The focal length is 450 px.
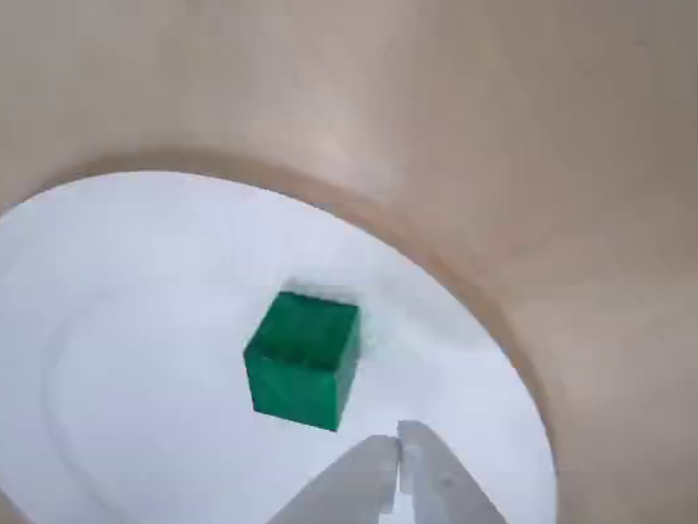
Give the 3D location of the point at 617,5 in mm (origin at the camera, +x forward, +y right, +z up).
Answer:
(81, 44, 42)

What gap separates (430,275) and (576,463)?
65 millimetres

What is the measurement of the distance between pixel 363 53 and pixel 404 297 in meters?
0.051

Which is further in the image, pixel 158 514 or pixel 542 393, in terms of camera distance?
pixel 158 514

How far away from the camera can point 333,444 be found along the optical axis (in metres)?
0.134

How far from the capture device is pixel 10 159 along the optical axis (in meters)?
0.103

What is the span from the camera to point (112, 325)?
0.407ft

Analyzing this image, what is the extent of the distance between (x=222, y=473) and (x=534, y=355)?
0.340 ft

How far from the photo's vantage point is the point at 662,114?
8.6 centimetres

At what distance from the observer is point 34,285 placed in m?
0.117

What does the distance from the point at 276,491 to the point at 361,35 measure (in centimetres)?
13.5

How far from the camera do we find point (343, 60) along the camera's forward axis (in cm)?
8.7

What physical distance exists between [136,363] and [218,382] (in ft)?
0.089

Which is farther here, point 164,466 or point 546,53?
point 164,466

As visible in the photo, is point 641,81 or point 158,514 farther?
point 158,514

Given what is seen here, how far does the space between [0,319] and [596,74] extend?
0.161 metres

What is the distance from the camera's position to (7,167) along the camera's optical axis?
10.5 cm

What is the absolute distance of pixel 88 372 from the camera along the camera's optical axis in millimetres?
133

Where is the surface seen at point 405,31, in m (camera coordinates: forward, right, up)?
(0.085, 0.010, 0.042)

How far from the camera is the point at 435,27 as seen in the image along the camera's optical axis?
8.4cm

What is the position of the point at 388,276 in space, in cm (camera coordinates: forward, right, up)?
(10.1, 0.9, -0.3)
